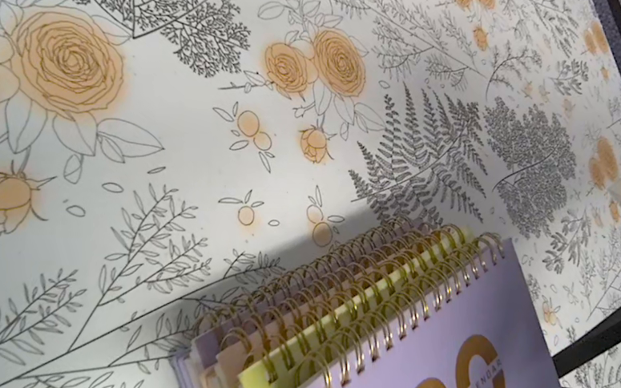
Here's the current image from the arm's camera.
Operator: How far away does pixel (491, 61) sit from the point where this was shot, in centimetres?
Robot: 43.1 cm.
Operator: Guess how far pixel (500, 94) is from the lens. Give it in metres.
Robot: 0.427 m.
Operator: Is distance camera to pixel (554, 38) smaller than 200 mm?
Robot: No.
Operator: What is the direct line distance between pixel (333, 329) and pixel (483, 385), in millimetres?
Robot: 76 mm.
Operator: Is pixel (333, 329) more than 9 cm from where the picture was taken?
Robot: Yes.
